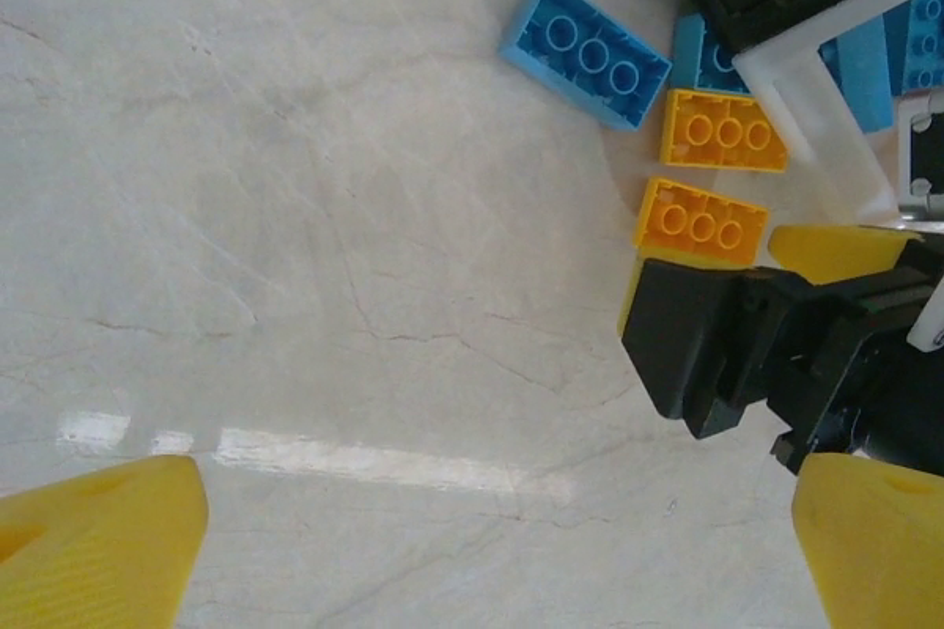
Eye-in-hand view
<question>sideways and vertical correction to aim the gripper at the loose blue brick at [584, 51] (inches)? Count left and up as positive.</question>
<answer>[-1.4, 1.4]</answer>
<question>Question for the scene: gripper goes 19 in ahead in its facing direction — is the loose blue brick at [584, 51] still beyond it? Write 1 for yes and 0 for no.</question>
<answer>0</answer>
